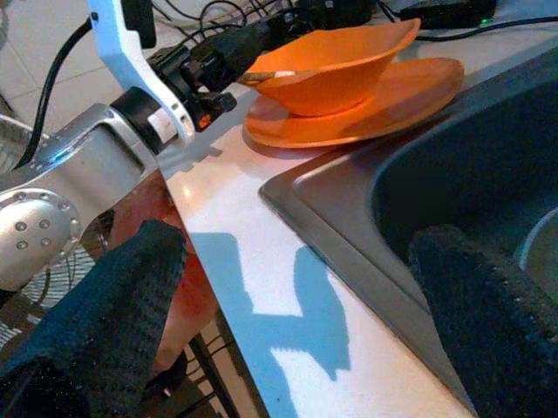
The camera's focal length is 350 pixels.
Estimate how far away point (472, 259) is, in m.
0.075
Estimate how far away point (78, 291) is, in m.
0.067
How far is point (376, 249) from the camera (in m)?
0.187
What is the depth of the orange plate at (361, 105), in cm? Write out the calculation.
True size ≈ 20.1 cm
Opposite edges: (249, 134), (461, 81)
Size in pixels = √((461 - 249)² + (134 - 81)²) = 219 px
Depth = focal length × true size / size in pixels = 350 × 20.1 / 219 = 32.1 cm
